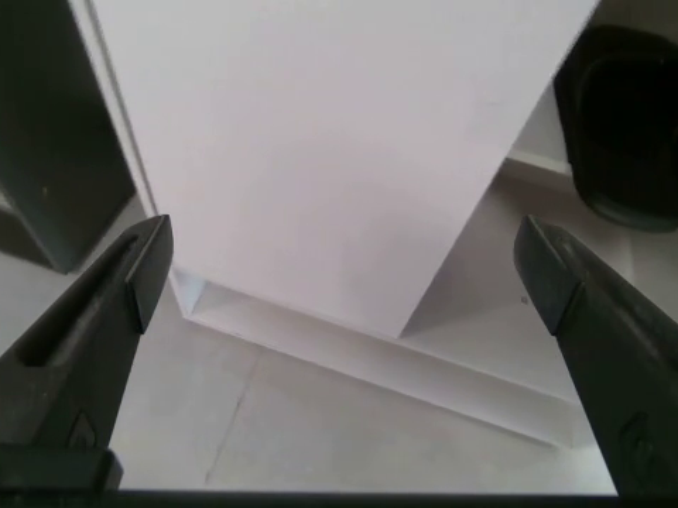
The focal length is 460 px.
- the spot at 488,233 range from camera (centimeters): 56.3
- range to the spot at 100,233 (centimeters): 70.2
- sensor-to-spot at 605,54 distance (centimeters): 35.3
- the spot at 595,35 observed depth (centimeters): 36.9
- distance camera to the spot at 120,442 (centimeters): 52.8
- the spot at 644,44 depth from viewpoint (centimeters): 36.0
